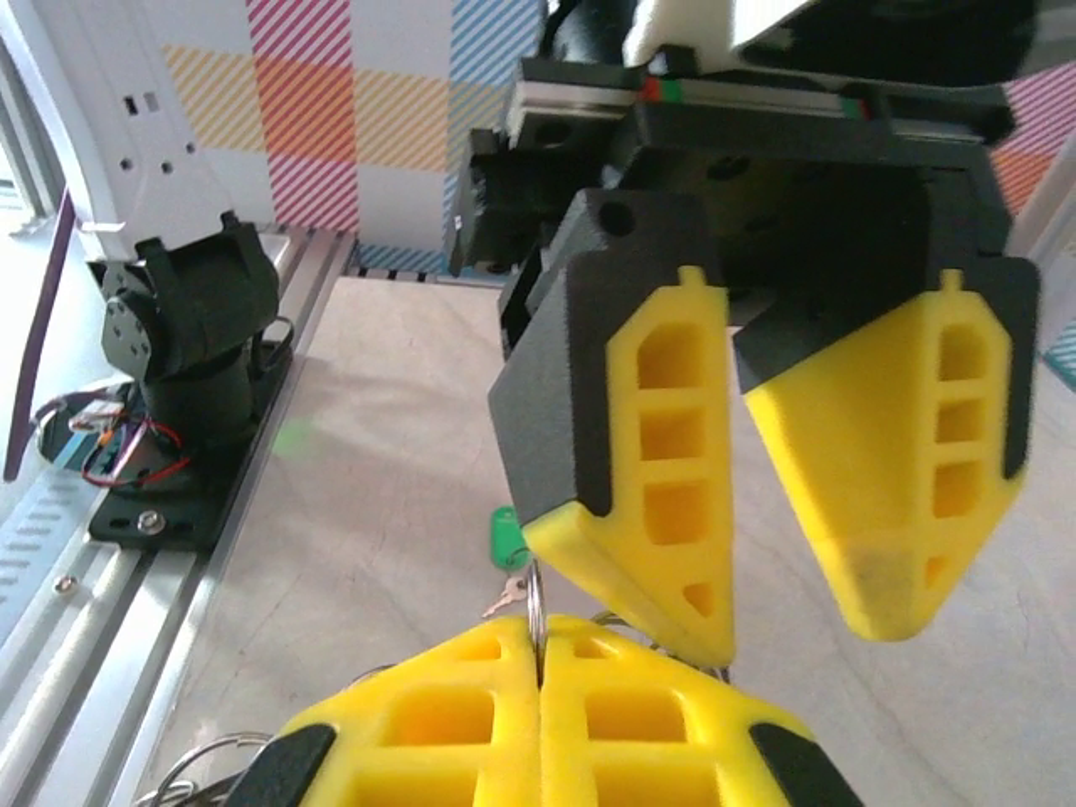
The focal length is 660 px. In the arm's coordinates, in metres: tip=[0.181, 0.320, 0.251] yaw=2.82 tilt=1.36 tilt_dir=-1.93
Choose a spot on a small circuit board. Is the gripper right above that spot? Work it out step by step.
Small circuit board: at (126, 444)
Going straight down, the gripper lands: below the picture
Error right in the picture ≈ -0.223 m
Error up in the picture ≈ 0.256 m
Picture right, in the arm's axes = (cos(yaw), sin(yaw)) = (cos(2.82), sin(2.82)) = (-0.949, 0.316)
Picture up, in the arm's axes = (-sin(yaw), cos(yaw)) = (-0.316, -0.949)
Move = error right × picture right + error up × picture up = -0.223 × (-0.949, 0.316) + 0.256 × (-0.316, -0.949) = (0.131, -0.313) m
Target = tip + move = (0.181, 0.320) + (0.131, -0.313) = (0.312, 0.007) m
Length of the move = √(0.131² + (-0.313)²) = 0.339 m
Lined up (within 0.02 m)? 0.339 ≥ 0.02, so no
